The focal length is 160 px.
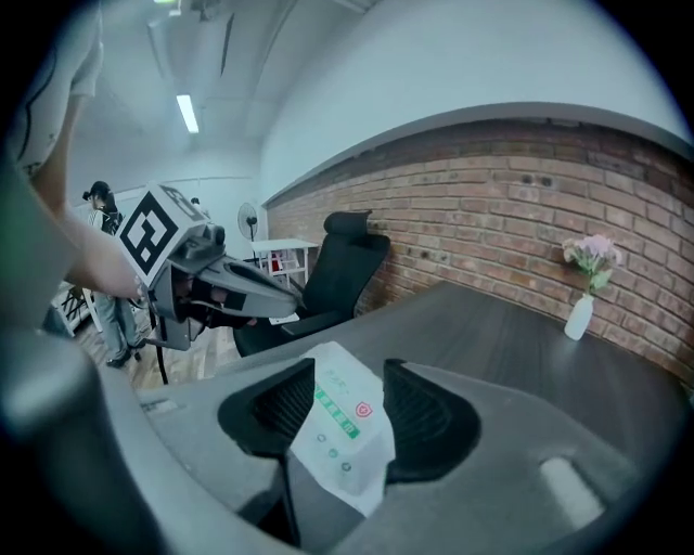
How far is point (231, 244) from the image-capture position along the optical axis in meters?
3.12

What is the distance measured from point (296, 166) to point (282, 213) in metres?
1.21

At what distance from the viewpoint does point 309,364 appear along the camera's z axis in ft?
0.32

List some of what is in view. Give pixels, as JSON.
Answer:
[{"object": "pack", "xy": [341, 433]}]

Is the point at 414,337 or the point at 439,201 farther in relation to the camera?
the point at 439,201

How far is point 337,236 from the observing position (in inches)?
40.80

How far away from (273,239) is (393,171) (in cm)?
306.5

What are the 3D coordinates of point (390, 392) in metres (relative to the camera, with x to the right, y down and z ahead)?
(0.027, 0.075, 0.092)

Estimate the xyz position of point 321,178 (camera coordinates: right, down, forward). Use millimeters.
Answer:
(-263, -940, 1397)

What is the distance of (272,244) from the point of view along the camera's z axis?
162.2 cm

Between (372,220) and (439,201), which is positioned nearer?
(439,201)

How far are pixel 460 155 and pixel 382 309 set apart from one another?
70.5cm

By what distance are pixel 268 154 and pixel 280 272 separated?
2648 mm

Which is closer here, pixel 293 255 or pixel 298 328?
pixel 298 328

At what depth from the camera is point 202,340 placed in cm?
108.0

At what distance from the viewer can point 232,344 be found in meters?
1.12

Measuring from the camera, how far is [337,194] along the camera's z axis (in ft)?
4.04

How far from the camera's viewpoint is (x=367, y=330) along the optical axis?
335 millimetres
